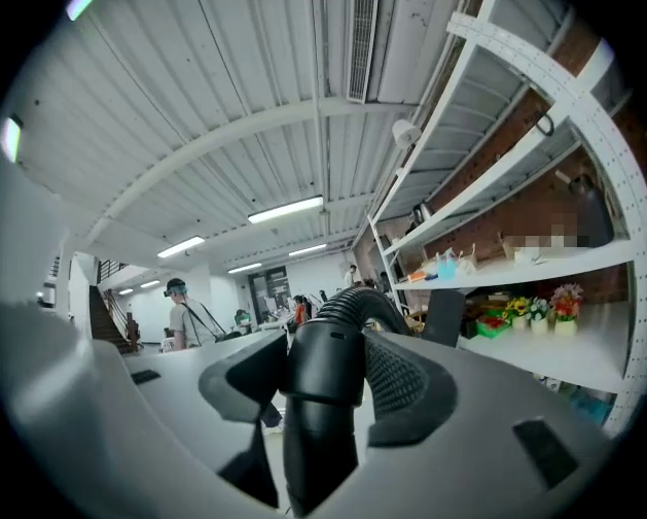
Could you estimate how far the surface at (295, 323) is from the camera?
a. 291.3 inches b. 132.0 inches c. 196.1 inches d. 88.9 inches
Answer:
b
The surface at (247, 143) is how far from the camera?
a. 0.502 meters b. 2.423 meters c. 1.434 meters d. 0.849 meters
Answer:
c
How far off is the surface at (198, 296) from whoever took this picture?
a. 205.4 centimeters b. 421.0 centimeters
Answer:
b
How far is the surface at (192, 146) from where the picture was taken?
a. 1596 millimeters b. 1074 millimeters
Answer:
b
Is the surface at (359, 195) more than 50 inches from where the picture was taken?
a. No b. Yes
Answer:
b
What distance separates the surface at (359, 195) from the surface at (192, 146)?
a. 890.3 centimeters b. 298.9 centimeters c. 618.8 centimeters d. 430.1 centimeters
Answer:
b
